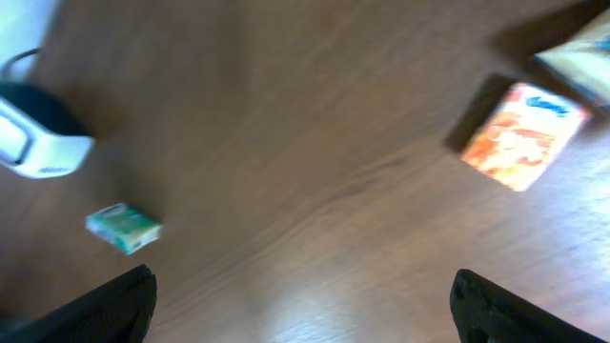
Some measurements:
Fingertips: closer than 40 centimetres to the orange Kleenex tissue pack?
Yes
